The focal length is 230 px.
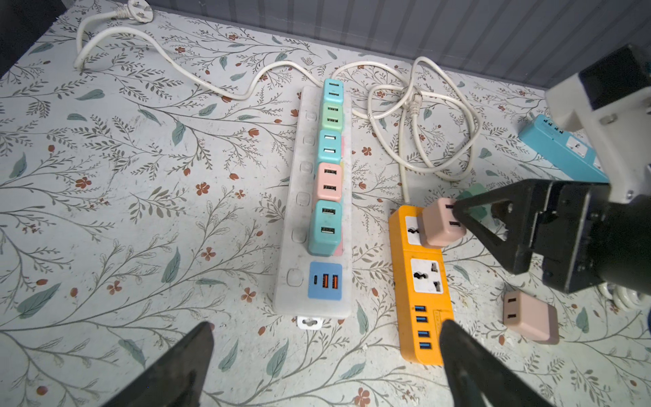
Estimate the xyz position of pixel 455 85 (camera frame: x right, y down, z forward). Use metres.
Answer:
(0.261, -0.221, 0.457)

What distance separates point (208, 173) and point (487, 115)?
0.51m

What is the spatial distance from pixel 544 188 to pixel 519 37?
1.639ft

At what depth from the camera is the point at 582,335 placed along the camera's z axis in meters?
0.29

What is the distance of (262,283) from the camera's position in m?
0.25

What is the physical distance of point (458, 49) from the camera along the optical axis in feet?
1.63

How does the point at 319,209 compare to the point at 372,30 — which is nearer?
the point at 319,209

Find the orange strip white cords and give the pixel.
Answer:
(418, 140)

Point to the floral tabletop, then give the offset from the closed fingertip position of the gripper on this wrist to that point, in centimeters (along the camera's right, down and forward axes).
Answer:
[105, 211], offset (-24.4, -4.1, 15.8)

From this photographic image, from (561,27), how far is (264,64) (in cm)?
59.2

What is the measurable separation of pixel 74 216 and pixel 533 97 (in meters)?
0.81

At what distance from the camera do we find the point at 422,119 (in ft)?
1.34

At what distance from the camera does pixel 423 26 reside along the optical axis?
0.46 m

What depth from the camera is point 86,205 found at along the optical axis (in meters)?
0.25

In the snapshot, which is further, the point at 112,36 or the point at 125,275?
the point at 112,36

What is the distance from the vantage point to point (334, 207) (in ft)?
0.72

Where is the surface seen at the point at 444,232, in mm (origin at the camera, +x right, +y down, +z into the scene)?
(121, 29, 233)

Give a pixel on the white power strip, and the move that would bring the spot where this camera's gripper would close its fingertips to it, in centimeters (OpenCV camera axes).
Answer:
[303,226], offset (-2.4, -2.6, 15.8)

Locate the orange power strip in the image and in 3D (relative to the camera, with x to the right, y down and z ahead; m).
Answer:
[424, 312], at (0.102, 0.106, 0.235)

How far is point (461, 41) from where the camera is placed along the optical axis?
19.10 inches
